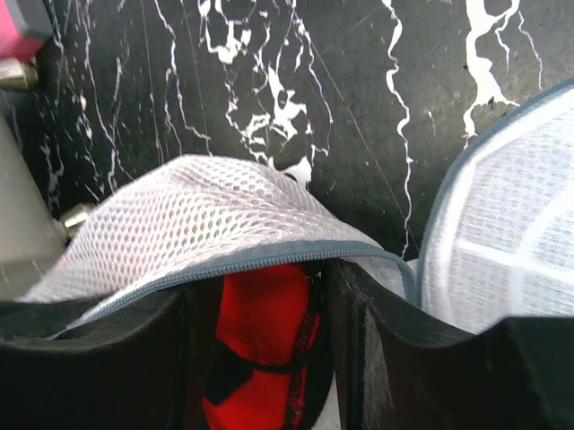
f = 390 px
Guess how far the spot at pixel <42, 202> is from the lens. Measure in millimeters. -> 261 millimeters
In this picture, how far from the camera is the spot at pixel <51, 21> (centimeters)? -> 28.8 centimeters
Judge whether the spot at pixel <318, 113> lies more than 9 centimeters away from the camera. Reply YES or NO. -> YES
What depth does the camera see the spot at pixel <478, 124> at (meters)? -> 0.167 meters
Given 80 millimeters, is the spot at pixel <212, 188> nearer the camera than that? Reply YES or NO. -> NO
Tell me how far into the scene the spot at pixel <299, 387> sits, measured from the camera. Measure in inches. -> 6.4 inches
